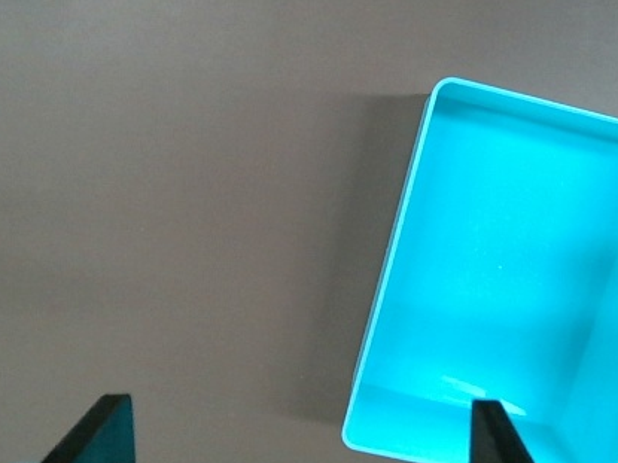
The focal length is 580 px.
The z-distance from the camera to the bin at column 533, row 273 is 55.8 cm.
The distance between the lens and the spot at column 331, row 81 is 53.1 cm.
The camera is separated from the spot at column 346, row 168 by 54.8 cm.
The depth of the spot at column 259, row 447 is 61.8 cm.
